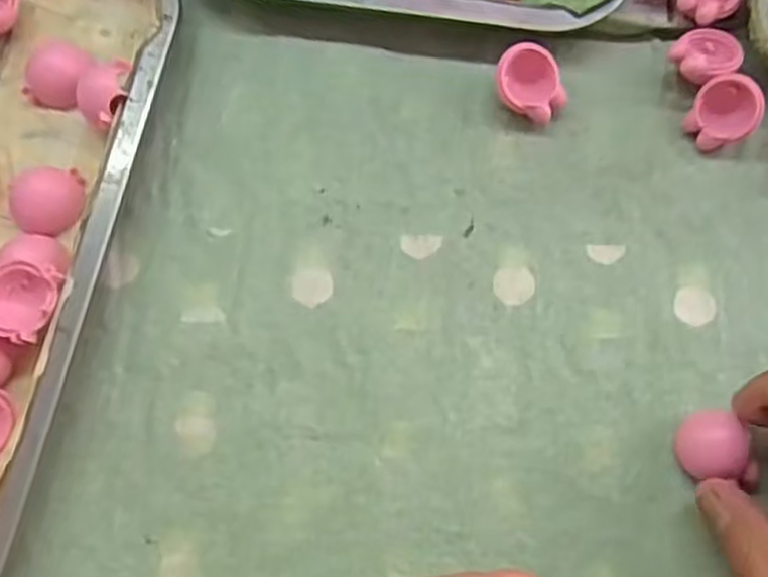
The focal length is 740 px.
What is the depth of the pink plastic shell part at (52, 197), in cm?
31.0
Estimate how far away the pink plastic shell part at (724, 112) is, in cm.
32.8
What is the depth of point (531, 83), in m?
0.32
